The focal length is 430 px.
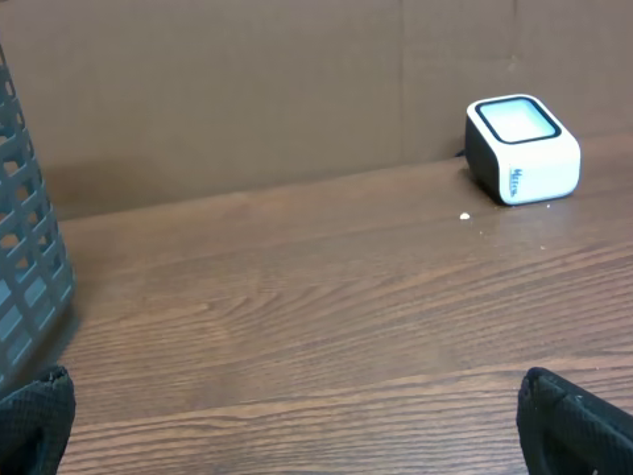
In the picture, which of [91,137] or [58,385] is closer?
[58,385]

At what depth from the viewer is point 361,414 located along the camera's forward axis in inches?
11.08

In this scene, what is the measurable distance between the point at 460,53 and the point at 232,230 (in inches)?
14.68

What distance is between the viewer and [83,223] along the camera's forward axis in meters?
0.60

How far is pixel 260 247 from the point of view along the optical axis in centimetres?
48.0

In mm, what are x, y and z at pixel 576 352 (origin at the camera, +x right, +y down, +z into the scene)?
(180, 80, 306)

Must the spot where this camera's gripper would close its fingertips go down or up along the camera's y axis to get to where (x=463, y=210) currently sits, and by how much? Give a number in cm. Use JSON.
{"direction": "up", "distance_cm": 6.5}

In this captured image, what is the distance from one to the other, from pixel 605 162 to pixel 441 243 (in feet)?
0.92

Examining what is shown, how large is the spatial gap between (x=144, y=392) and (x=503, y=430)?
0.958 feet

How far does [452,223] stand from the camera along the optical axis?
1.558ft

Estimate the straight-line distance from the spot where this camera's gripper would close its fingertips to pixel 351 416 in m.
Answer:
0.21

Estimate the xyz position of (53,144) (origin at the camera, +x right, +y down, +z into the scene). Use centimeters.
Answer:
(-37.0, -13.1, 57.7)

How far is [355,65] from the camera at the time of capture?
1.842ft

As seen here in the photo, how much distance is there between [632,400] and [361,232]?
27.5 cm

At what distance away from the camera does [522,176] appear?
1.556 feet

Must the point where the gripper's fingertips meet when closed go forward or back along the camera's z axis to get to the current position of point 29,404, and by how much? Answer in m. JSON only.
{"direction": "back", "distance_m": 0.026}

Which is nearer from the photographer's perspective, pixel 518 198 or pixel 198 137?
pixel 518 198

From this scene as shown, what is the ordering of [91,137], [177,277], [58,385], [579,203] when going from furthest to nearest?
[91,137], [579,203], [177,277], [58,385]

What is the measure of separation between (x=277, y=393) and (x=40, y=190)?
9.75 inches

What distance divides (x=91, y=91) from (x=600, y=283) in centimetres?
60.9

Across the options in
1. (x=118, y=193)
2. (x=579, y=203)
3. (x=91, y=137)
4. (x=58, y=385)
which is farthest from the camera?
(x=118, y=193)

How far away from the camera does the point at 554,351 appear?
0.31 metres

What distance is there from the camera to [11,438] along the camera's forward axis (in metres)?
0.06

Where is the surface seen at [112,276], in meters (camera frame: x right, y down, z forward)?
(-0.228, 0.043, 0.464)

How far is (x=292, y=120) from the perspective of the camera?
1.933 ft

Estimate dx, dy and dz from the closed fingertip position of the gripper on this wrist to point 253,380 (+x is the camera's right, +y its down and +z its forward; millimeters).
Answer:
(-40, 72, 221)

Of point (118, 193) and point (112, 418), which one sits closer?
point (112, 418)
